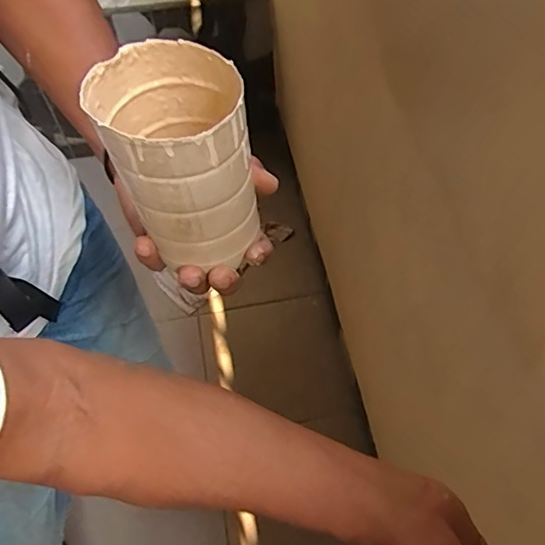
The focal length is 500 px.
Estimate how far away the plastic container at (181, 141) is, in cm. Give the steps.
Edges: (122, 46), (238, 269)
Physical size ≈ 16.6 cm
Size in the image = √((238 − 122)² + (269 − 46)²) = 251 px
Depth = focal length × physical size / size in the image = 500 × 16.6 / 251 = 33.1 cm
